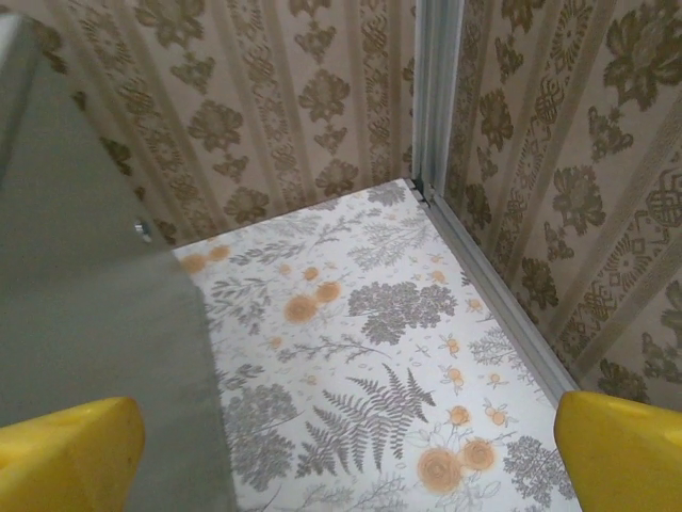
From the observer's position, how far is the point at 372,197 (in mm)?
635

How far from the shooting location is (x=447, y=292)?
51.7 centimetres

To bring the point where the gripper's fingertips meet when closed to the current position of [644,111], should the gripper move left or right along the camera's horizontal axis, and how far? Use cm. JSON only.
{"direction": "right", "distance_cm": 20.9}

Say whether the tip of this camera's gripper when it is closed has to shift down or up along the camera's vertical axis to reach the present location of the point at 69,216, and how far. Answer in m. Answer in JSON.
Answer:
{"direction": "up", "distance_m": 0.060}

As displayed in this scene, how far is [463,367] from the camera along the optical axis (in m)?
0.46

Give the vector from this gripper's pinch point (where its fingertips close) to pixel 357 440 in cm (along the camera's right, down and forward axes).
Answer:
(1.2, 15.1, 32.6)

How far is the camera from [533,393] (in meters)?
0.43

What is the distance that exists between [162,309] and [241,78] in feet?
0.92

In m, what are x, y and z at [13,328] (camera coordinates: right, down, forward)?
(-0.141, 0.031, 0.175)

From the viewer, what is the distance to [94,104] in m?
0.45

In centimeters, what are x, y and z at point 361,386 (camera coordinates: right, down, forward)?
(1.9, 14.3, 45.3)

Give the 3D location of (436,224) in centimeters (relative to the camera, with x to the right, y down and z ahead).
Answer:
(13.6, -4.6, 61.2)

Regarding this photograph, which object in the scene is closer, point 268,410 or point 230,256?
point 268,410

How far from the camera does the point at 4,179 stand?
201 millimetres

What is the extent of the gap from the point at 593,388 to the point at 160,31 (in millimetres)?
591

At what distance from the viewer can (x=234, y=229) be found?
0.65 metres

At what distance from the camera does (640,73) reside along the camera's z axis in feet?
0.93

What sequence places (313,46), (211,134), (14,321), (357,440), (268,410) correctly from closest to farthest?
1. (14,321)
2. (357,440)
3. (268,410)
4. (313,46)
5. (211,134)

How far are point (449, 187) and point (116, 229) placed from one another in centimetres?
47.9

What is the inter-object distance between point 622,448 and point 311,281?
485 millimetres

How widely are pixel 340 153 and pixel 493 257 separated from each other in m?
0.26

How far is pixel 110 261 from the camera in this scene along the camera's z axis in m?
0.30

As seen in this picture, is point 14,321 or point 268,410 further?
point 268,410

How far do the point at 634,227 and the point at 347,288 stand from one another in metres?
0.31

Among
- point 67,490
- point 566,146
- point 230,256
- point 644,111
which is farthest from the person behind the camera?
point 230,256

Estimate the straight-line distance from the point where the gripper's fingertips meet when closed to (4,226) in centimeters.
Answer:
19.2

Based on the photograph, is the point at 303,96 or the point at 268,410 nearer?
the point at 268,410
